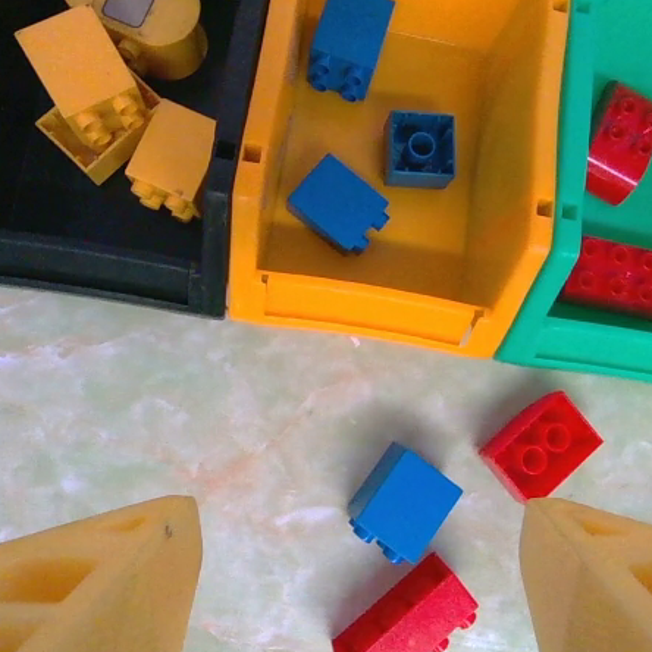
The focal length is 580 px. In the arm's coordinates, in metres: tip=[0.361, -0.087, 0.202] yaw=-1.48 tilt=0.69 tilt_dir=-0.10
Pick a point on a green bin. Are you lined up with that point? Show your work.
Green bin: pixel (618, 345)
Going straight down, the gripper lands at: (303, 435)
Error right in the image ≈ 0.138 m
Error up in the image ≈ 0.042 m
Image right, in the arm's axes = (cos(yaw), sin(yaw)) = (cos(-1.48), sin(-1.48)) = (0.091, -0.996)
Image up, in the arm's axes = (-sin(yaw), cos(yaw)) = (0.996, 0.091)
Move = error right × image right + error up × image up = 0.138 × (0.091, -0.996) + 0.042 × (0.996, 0.091) = (0.054, -0.134) m
New position = tip + move = (0.361, -0.087) + (0.054, -0.134) = (0.415, -0.221) m
Length of the move = √(0.054² + (-0.134)²) = 0.144 m
Lined up (within 0.02 m)? 0.144 ≥ 0.02, so no
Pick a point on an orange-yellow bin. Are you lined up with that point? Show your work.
Orange-yellow bin: pixel (369, 303)
Going straight down, the gripper lands at: (303, 435)
Error right in the image ≈ 0.024 m
Error up in the image ≈ 0.057 m
Image right, in the arm's axes = (cos(yaw), sin(yaw)) = (cos(-1.48), sin(-1.48)) = (0.091, -0.996)
Image up, in the arm's axes = (-sin(yaw), cos(yaw)) = (0.996, 0.091)
Move = error right × image right + error up × image up = 0.024 × (0.091, -0.996) + 0.057 × (0.996, 0.091) = (0.059, -0.019) m
New position = tip + move = (0.361, -0.087) + (0.059, -0.019) = (0.420, -0.106) m
Length of the move = √(0.059² + (-0.019)²) = 0.062 m
Lined up (within 0.02 m)? 0.062 ≥ 0.02, so no
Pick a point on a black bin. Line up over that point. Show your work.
Black bin: pixel (77, 259)
Going straight down, the gripper lands at: (303, 435)
Error right in the image ≈ -0.096 m
Error up in the image ≈ 0.072 m
Image right, in the arm's axes = (cos(yaw), sin(yaw)) = (cos(-1.48), sin(-1.48)) = (0.091, -0.996)
Image up, in the arm's axes = (-sin(yaw), cos(yaw)) = (0.996, 0.091)
Move = error right × image right + error up × image up = -0.096 × (0.091, -0.996) + 0.072 × (0.996, 0.091) = (0.063, 0.102) m
New position = tip + move = (0.361, -0.087) + (0.063, 0.102) = (0.424, 0.015) m
Length of the move = √(0.063² + 0.102²) = 0.120 m
Already lined up (within 0.02 m)? 0.120 ≥ 0.02, so no
